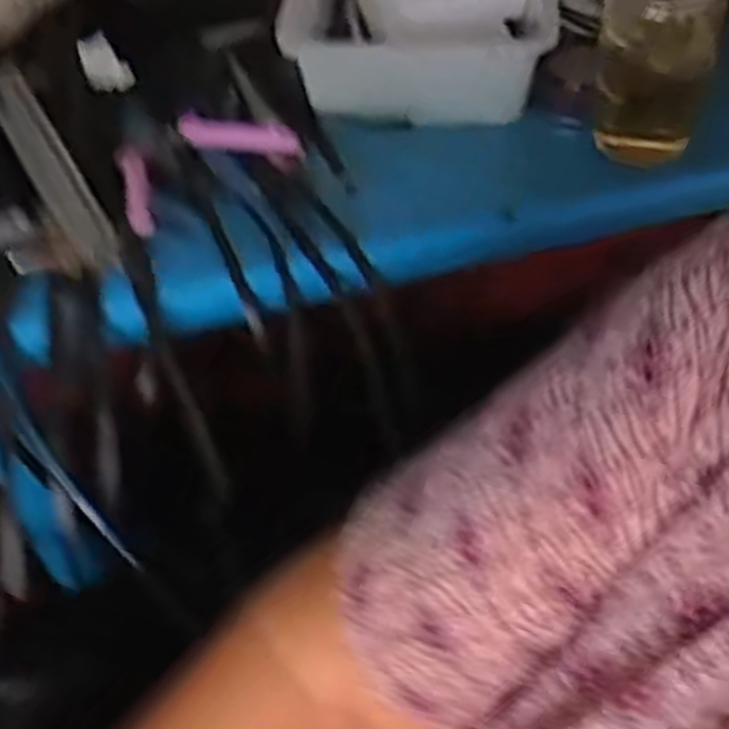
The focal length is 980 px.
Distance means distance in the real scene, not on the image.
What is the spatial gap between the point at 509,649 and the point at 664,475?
84 millimetres

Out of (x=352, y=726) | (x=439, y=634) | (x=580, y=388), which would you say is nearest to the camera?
(x=580, y=388)

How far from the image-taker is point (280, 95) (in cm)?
84.8

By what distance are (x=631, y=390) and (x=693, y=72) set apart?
51.9 centimetres

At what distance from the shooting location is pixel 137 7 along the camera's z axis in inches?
33.09

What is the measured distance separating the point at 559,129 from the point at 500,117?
1.94 inches

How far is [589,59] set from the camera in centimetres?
76.4

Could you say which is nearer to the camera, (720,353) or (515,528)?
(720,353)

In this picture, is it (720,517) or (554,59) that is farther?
(554,59)

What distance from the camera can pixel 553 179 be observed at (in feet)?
2.583

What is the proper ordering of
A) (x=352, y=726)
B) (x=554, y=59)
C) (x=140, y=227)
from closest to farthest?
1. (x=352, y=726)
2. (x=140, y=227)
3. (x=554, y=59)

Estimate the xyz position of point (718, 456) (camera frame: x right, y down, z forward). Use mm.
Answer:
(82, 22, 231)

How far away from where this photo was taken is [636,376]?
9.74 inches

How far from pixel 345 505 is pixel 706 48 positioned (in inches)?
19.41

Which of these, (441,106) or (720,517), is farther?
(441,106)

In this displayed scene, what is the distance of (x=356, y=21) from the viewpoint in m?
0.899

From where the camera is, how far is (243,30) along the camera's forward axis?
0.864 m

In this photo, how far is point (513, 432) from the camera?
0.926 ft

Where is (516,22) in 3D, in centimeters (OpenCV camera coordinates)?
(12.7, -28.7, 84.7)

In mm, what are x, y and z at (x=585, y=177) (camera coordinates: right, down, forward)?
(175, -147, 793)

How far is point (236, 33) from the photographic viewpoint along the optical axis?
0.866 meters

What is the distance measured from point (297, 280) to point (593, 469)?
0.445 m
